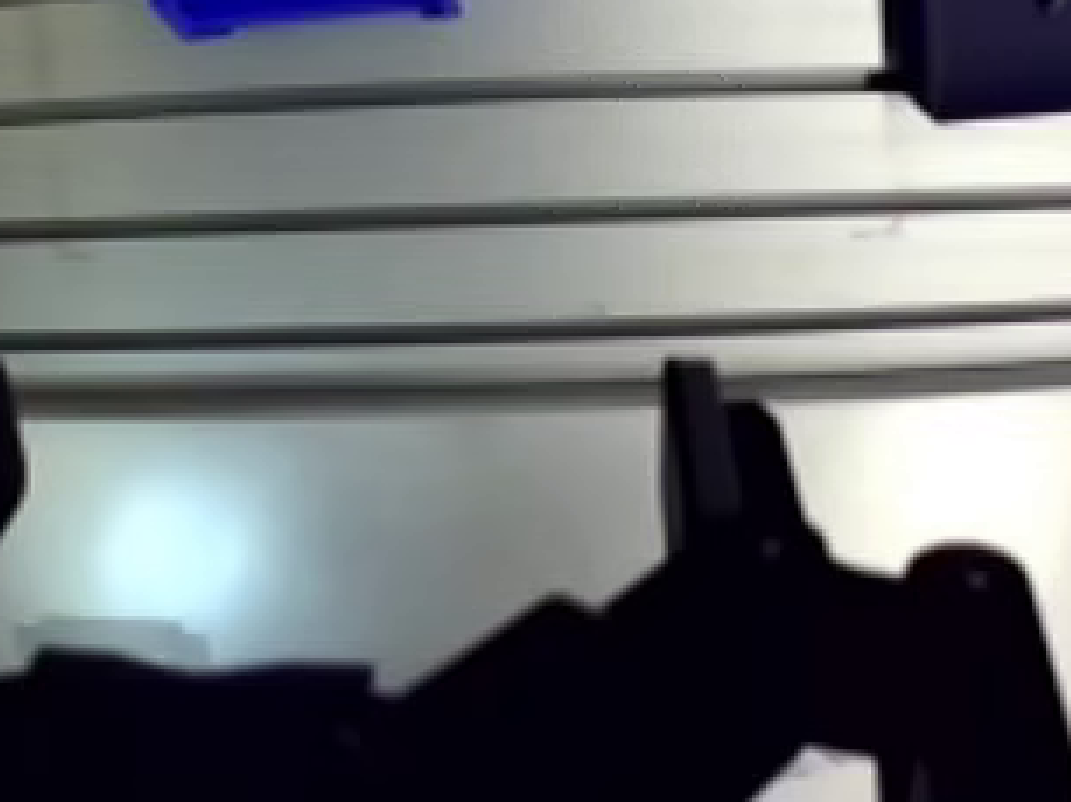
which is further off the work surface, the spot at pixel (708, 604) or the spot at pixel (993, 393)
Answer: spot at pixel (708, 604)
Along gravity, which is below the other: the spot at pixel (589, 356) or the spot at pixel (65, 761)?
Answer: spot at pixel (589, 356)
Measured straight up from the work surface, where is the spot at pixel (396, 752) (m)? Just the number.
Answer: 0.43
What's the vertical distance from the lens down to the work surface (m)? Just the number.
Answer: 0.51
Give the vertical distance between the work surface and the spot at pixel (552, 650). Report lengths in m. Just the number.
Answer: 0.42
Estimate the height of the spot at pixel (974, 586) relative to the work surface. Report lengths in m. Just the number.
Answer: 0.41
